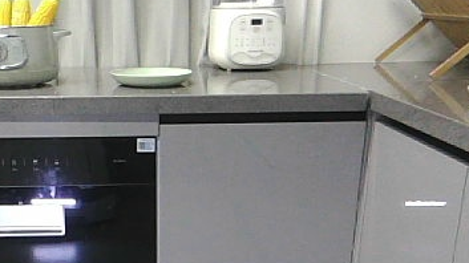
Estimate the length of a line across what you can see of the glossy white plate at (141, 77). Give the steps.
True span ≈ 17.2 cm
Edge pixels: (113, 77), (187, 77)
Span in pixels = 187 − 113 = 74 px
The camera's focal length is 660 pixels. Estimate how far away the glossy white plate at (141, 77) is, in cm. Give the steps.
Depth = focal length × true span ÷ span in pixels = 660 × 17.2 ÷ 74 = 153.4 cm
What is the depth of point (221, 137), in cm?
144.5
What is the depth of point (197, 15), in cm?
196.3
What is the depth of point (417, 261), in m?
1.217
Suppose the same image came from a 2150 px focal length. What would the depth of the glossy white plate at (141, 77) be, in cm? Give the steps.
Depth = focal length × true span ÷ span in pixels = 2150 × 17.2 ÷ 74 = 499.7 cm
